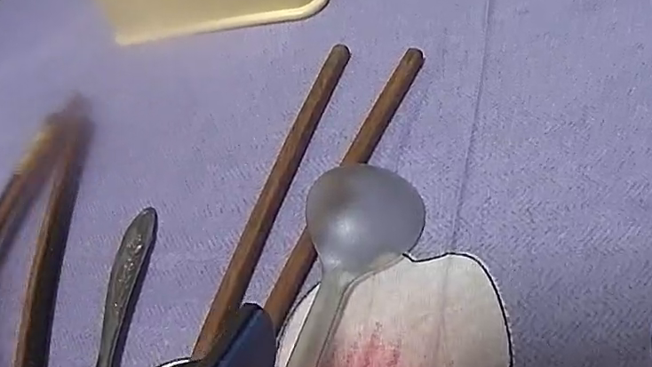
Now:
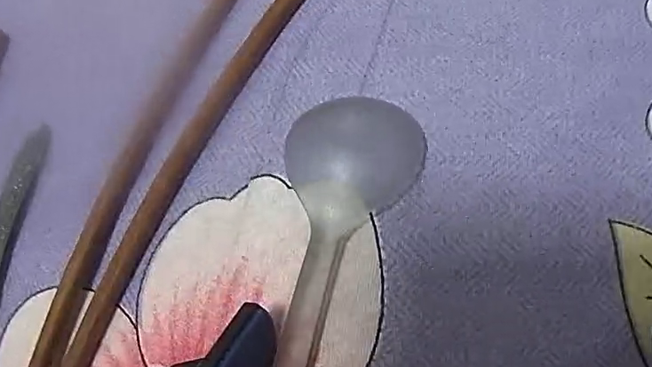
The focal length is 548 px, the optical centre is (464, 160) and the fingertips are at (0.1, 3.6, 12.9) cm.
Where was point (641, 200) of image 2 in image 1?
out of view
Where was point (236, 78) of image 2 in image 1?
[353, 166]
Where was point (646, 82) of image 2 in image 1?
out of view
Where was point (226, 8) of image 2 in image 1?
[325, 100]
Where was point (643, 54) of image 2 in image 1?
out of view
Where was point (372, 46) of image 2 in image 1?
[469, 133]
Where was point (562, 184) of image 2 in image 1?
[651, 242]
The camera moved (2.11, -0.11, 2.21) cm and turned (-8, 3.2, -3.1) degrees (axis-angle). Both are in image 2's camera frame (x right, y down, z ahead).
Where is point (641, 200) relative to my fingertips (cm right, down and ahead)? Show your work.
Same point in image 1: out of view, so can't triangulate
Depth by eye ≈ 13.7 cm
Right of the camera ≈ 4.6 cm
Down from the camera ≈ 1.0 cm
Offset = (right, down, depth) − fingertips = (4.6, 1.0, 13.7) − (0.1, 3.6, 12.9) = (4.5, -2.6, 0.8) cm
Between the fingers? no
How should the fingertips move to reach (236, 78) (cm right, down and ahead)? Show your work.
Same point in image 1: (353, 166)
Lens distortion: too large to triangulate
Depth by eye ≈ 15.9 cm
Right of the camera ≈ -7.1 cm
Down from the camera ≈ -2.6 cm
Offset = (right, down, depth) − fingertips = (-7.1, -2.6, 15.9) − (0.1, 3.6, 12.9) = (-7.2, -6.2, 3.0) cm
Between the fingers? no
